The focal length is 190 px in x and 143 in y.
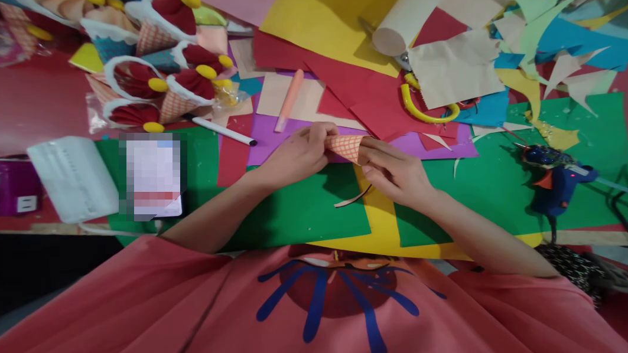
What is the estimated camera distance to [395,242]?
0.920 feet

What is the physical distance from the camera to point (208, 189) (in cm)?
30.6

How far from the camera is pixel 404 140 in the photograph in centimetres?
25.7

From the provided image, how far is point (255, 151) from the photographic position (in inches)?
11.39

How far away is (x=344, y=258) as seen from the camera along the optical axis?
0.30 metres

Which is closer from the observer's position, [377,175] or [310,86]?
[377,175]

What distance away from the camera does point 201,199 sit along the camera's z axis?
1.005ft

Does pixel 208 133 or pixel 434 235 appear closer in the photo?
pixel 434 235

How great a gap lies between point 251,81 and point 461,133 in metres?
0.33

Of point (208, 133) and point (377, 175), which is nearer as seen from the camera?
point (377, 175)

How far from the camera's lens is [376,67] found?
254mm

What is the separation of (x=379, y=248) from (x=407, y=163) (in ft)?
0.65

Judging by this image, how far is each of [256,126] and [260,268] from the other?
250 millimetres

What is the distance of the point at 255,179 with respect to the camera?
0.24 meters

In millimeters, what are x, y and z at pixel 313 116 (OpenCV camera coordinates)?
(1, -118, 272)

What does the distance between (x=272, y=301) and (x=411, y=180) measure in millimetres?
199

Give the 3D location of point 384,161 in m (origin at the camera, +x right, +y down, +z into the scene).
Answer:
(0.072, -0.021, 0.184)

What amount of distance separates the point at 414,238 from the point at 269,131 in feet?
1.00

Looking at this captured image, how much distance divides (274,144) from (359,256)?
0.890ft

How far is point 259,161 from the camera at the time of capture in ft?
0.95

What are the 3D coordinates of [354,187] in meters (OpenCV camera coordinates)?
(0.061, 0.021, 0.274)
